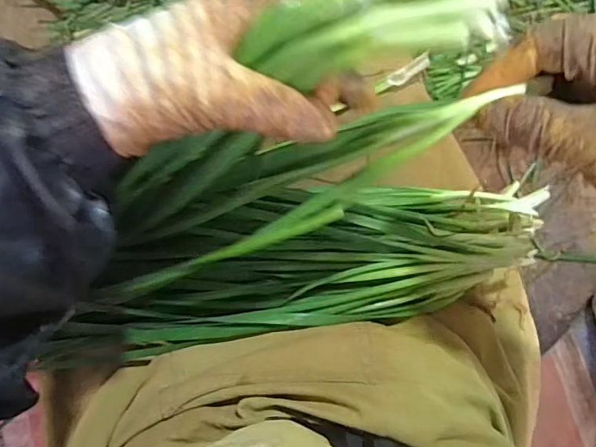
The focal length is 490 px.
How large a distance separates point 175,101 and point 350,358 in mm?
214

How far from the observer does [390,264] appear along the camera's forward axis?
0.355 metres

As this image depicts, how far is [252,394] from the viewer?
0.312m

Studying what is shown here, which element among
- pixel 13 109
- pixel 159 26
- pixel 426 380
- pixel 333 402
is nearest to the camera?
pixel 13 109

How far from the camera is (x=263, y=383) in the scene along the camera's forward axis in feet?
1.028

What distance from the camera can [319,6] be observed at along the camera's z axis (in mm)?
207

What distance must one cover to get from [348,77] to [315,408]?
0.200m

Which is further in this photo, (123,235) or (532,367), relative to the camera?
(532,367)

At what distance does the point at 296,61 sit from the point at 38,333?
0.191 metres

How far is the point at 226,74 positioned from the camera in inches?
8.59

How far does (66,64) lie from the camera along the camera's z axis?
8.19 inches

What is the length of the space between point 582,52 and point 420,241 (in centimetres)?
16.3

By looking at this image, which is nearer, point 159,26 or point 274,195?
point 159,26

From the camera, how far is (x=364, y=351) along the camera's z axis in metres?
0.346

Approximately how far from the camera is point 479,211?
14.92 inches

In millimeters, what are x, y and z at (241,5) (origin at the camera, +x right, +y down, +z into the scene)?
(-25, -97, 231)

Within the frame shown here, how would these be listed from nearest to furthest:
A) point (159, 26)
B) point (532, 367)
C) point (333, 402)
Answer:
point (159, 26) < point (333, 402) < point (532, 367)

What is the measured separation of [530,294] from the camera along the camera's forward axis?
2.651 ft

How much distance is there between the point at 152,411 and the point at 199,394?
0.123ft

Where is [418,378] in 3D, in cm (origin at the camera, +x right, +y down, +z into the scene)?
(8.5, 11.0, 33.4)

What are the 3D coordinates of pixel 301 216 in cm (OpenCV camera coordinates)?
(0.2, -0.3, 28.5)

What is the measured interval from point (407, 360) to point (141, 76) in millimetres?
256

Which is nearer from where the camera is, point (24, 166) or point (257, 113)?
point (24, 166)
